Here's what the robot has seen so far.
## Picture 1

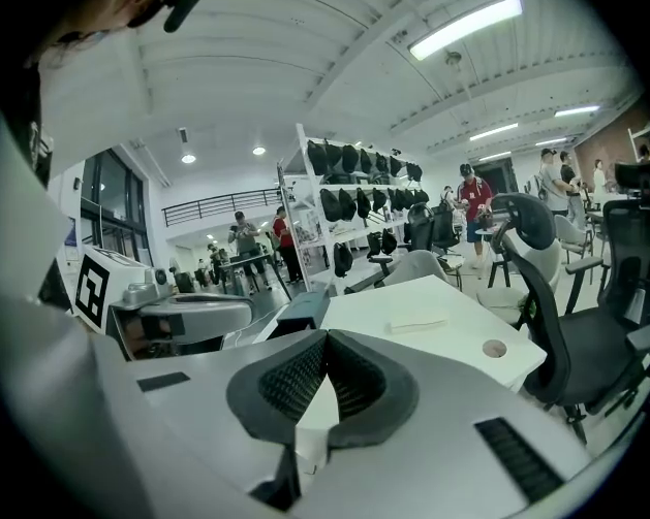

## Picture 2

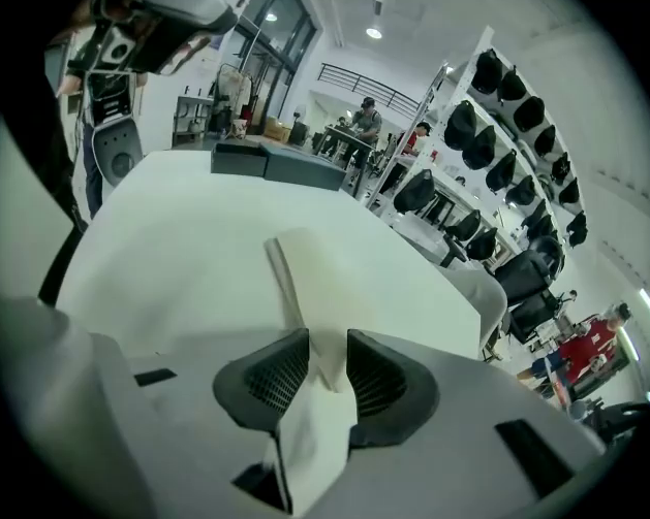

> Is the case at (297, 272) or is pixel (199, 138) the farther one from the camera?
pixel (199, 138)
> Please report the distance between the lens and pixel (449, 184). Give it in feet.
2.2
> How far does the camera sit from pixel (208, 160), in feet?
1.1
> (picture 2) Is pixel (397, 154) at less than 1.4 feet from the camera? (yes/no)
No.
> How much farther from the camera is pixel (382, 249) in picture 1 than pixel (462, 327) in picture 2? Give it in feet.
4.3
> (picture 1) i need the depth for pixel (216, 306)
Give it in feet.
0.4
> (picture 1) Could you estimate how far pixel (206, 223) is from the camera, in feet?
17.9
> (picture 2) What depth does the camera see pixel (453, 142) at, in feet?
1.7
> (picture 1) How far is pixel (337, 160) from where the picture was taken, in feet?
3.9
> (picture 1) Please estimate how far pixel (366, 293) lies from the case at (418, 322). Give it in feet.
1.1
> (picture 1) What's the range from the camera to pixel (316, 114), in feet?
6.0
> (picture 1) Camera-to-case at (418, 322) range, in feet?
1.4
